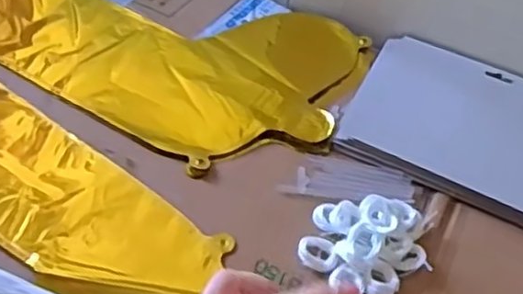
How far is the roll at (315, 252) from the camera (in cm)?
46.6
